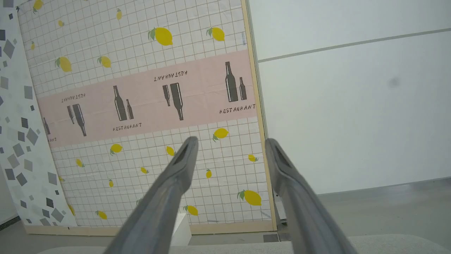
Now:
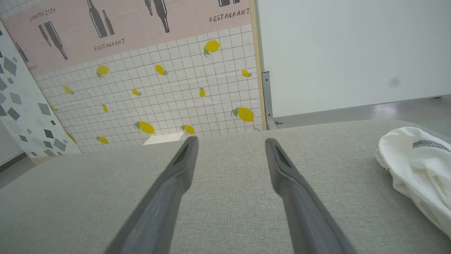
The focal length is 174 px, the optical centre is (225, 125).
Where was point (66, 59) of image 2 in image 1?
[85, 136]
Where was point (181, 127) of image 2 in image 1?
[184, 207]
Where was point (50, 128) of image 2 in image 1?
[52, 197]
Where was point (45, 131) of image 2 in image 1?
[47, 199]
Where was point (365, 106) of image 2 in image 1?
[376, 188]
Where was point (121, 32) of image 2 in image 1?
[139, 117]
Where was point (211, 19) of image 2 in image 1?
[221, 111]
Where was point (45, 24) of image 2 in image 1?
[73, 105]
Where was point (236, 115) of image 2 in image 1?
[242, 197]
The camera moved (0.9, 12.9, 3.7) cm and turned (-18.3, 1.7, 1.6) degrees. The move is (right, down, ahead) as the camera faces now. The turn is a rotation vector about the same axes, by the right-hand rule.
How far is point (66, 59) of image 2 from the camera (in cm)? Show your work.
In image 1: (85, 136)
Lens distortion: too large to triangulate
Estimated depth ≈ 89.2 cm
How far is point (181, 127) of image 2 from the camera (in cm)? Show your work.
In image 1: (184, 207)
Lens distortion: small
Corrected for the turn = (184, 207) rotated by (18.3, -1.7, -1.6) degrees = (184, 148)
Disparity in y = 148 - 127 = 21 px
Pixels from centre = 148 - 125 = 23 px
Depth = (focal length · move down - pixels from centre · move ahead) / disparity = (174 · 12.9 - 23 · 3.7) / 21 = (2244.6 - 85.1) / 21 = 2159.5 / 21 = 102.8 cm
